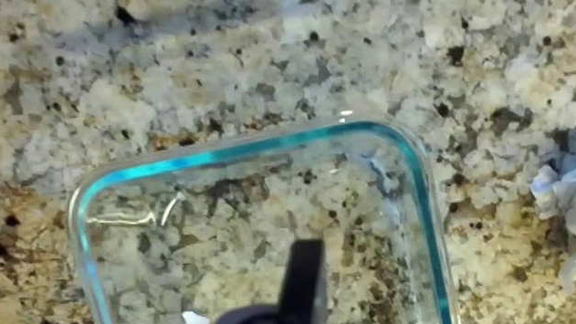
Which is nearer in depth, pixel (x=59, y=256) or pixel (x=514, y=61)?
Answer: pixel (x=514, y=61)
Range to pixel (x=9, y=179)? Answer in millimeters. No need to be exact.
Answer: 384 millimetres
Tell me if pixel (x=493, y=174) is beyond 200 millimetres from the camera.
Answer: yep
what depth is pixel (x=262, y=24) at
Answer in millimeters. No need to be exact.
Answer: 351 millimetres
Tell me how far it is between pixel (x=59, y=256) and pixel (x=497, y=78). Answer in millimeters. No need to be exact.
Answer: 255 millimetres
